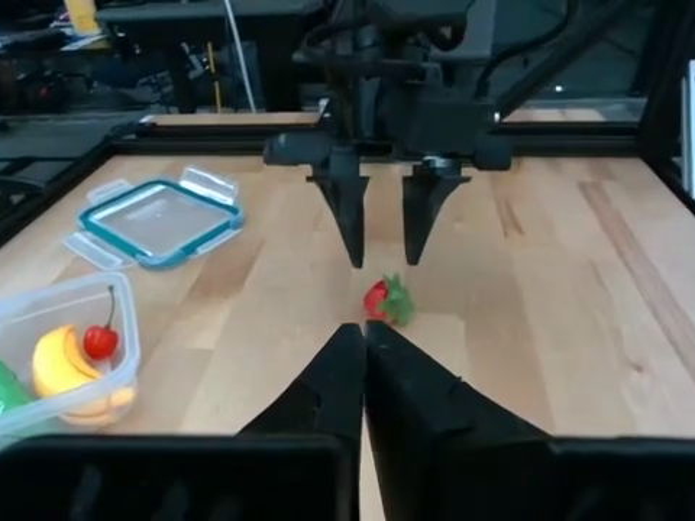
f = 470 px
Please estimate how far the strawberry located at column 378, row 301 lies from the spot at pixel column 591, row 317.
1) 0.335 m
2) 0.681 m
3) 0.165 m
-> 3
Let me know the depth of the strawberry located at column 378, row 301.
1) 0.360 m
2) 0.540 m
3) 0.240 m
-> 1
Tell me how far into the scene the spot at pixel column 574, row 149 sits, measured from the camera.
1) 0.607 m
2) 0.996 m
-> 1
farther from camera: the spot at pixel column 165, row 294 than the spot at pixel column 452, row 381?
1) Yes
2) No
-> 1
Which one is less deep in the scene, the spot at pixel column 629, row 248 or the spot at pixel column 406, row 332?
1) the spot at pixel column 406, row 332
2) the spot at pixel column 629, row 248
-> 1
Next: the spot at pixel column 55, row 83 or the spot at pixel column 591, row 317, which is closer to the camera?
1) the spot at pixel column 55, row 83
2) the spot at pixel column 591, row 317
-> 2
